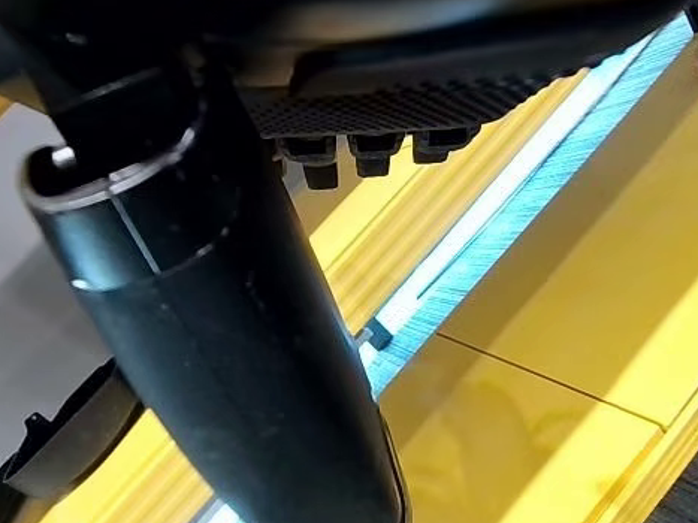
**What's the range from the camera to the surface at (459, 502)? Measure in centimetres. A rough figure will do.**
It's about 56 cm away.

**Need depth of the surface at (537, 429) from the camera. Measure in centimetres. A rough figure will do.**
Its depth is about 55 cm.

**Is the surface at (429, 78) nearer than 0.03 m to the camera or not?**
No.

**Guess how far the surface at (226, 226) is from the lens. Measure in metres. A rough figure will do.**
That's 0.05 m.

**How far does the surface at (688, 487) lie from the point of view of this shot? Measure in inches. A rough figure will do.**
It's roughly 23 in from the lens.

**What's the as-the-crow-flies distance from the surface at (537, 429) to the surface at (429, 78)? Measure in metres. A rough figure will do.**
About 0.59 m, straight-line.

